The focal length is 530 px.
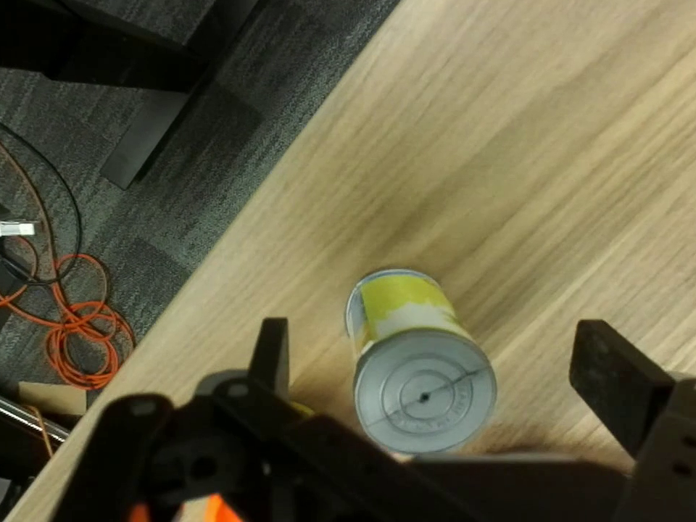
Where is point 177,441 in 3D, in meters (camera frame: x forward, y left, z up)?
(0.106, 0.034, -0.037)

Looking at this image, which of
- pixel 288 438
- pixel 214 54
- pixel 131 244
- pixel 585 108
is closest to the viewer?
pixel 288 438

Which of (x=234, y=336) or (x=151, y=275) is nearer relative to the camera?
(x=234, y=336)

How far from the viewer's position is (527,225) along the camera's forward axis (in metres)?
0.220

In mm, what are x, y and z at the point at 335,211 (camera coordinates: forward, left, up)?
(216, 5, 20)

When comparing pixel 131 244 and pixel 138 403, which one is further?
pixel 131 244

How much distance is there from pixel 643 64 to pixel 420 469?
0.601ft

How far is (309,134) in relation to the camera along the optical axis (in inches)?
8.14

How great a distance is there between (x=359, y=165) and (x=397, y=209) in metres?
0.024

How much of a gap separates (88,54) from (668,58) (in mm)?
627

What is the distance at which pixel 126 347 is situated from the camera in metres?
1.408

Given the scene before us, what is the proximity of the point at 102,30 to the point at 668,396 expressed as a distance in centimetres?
68.8

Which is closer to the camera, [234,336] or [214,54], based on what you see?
[234,336]

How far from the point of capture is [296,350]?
0.765 ft

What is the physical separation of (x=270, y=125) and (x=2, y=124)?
633 millimetres

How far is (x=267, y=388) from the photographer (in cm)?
11.6

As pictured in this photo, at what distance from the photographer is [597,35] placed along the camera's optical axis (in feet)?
0.654

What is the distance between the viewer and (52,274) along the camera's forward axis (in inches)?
52.80

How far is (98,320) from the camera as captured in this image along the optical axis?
1.382 metres

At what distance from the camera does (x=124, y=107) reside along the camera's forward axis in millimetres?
1232

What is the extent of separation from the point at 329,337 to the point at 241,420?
129 mm

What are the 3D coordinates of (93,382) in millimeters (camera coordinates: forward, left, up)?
(1429, 695, -331)

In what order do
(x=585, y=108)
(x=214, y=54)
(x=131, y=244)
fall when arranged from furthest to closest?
(x=131, y=244) → (x=214, y=54) → (x=585, y=108)
